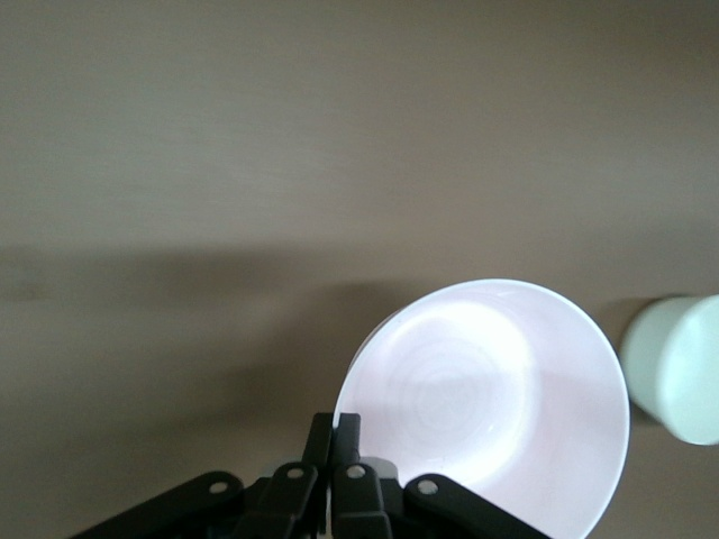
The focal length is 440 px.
- Measure the straight-line distance from the white bowl at x=483, y=393 to pixel x=223, y=319.
- about 150 mm
- What's the range from the camera to the white bowl at x=483, y=393?
- about 198 mm
- Based on this photo, what's the distance between pixel x=373, y=43 and pixel x=45, y=437?
- about 287 mm
- For my depth test, please say which of pixel x=469, y=204 and pixel x=458, y=338 is the farther object.
- pixel x=469, y=204
- how far is it pixel x=27, y=37 to pixel x=299, y=311
- about 190 mm
